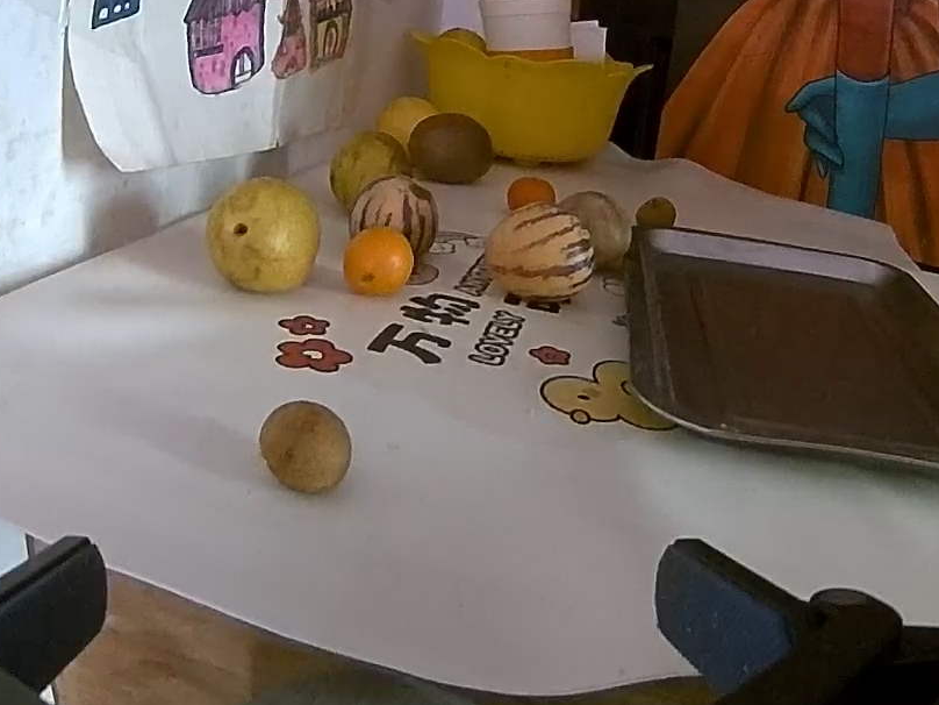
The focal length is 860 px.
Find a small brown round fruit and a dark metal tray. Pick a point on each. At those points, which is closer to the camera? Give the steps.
Small brown round fruit: pixel (305, 446), depth ~ 24.6 cm
Dark metal tray: pixel (757, 341), depth ~ 41.5 cm
Depths: 24.6 < 41.5
Closer to the camera: small brown round fruit
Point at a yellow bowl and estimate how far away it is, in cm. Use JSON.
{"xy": [544, 109], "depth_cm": 68.9}
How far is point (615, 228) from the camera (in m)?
0.472
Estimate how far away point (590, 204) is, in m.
0.475
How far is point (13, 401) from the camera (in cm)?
27.6
